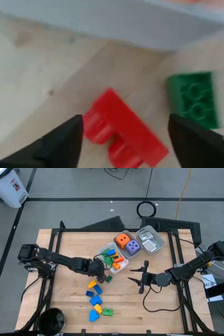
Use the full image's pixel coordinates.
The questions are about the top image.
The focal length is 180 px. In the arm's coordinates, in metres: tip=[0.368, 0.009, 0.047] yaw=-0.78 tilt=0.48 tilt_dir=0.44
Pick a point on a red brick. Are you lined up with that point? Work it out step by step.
Red brick: at (122, 137)
Going straight down, the gripper lands at: (117, 118)
Error right in the picture ≈ 0.005 m
Error up in the picture ≈ -0.015 m
Picture right, in the arm's axes = (cos(yaw), sin(yaw)) = (cos(-0.78), sin(-0.78)) = (0.711, -0.703)
Picture up, in the arm's axes = (-sin(yaw), cos(yaw)) = (0.703, 0.711)
Move = error right · picture right + error up · picture up = 0.005 · (0.711, -0.703) + (-0.015) · (0.703, 0.711) = (-0.007, -0.014) m
Goal = tip + move = (0.368, 0.009) + (-0.007, -0.014) = (0.361, -0.005) m
Distance to move = √((-0.007)² + (-0.014)²) = 0.016 m
Lined up (within 0.02 m)? 0.016 < 0.02, so yes
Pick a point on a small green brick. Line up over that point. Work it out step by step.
Small green brick: at (195, 98)
Going straight down, the gripper lands at: (117, 118)
Error right in the picture ≈ 0.064 m
Error up in the picture ≈ 0.015 m
Picture right, in the arm's axes = (cos(yaw), sin(yaw)) = (cos(-0.78), sin(-0.78)) = (0.711, -0.703)
Picture up, in the arm's axes = (-sin(yaw), cos(yaw)) = (0.703, 0.711)
Move = error right · picture right + error up · picture up = 0.064 · (0.711, -0.703) + 0.015 · (0.703, 0.711) = (0.056, -0.034) m
Goal = tip + move = (0.368, 0.009) + (0.056, -0.034) = (0.424, -0.025) m
Distance to move = √(0.056² + (-0.034)²) = 0.066 m
Lined up already (within 0.02 m)? 0.066 ≥ 0.02, so no
